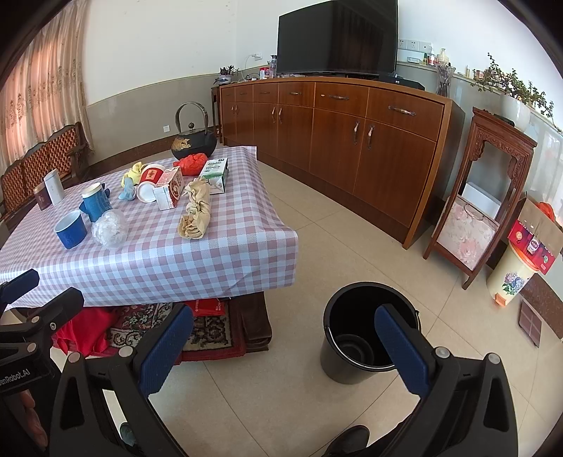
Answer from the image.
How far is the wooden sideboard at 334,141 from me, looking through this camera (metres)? 1.110 m
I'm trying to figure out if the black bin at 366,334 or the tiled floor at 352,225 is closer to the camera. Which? the black bin
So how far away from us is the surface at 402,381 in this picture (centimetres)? 50.0 cm
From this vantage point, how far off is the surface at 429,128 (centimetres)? 65.2 cm
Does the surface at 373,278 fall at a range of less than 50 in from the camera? yes
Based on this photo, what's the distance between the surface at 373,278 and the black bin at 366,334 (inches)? 11.6 in
